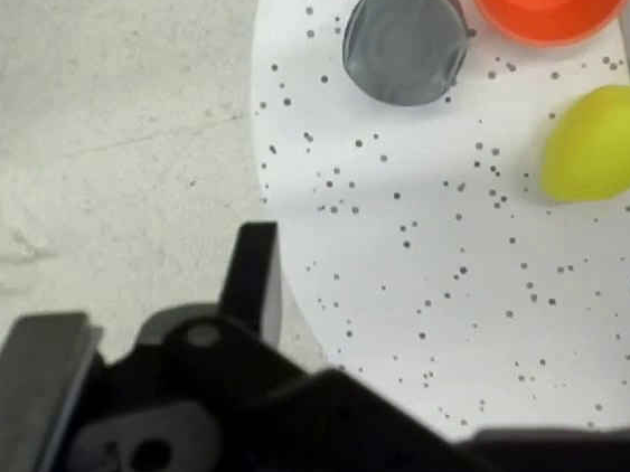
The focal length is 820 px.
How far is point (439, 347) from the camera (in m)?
0.371
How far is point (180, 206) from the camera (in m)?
0.990
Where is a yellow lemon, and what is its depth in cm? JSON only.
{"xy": [608, 142], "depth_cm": 30.0}
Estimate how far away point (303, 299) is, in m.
0.373
